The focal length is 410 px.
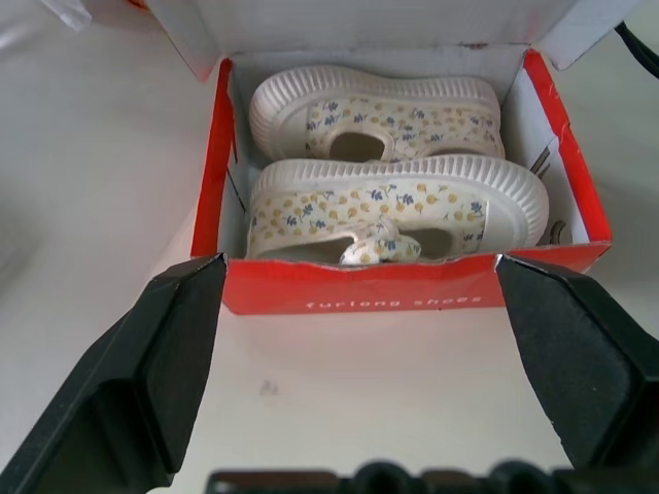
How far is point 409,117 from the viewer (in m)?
0.23

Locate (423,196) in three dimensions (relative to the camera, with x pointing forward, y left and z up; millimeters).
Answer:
(196, -45, 25)

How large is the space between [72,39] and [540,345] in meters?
0.41

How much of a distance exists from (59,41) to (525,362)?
0.42m

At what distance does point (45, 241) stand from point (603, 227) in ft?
1.01

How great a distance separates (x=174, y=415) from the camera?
6.8 centimetres

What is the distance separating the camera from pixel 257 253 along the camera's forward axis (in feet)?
0.67

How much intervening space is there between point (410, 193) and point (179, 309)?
5.79 inches

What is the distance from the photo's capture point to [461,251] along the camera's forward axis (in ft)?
0.67

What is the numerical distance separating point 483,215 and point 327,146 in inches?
3.61

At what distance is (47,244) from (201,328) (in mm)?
230

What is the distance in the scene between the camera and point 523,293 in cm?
8.8

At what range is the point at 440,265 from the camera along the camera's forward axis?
0.563 ft

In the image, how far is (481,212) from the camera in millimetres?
195

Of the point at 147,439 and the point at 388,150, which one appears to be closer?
the point at 147,439

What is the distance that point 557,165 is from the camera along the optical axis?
0.21 metres

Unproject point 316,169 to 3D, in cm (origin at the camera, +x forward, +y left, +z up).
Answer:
(21.0, 0.7, 4.1)

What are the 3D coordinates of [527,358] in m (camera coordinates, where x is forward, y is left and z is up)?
(0.089, -0.043, -0.024)

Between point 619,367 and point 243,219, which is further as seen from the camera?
point 243,219

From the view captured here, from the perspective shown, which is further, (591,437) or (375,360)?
(375,360)

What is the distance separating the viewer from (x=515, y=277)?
9.1 cm
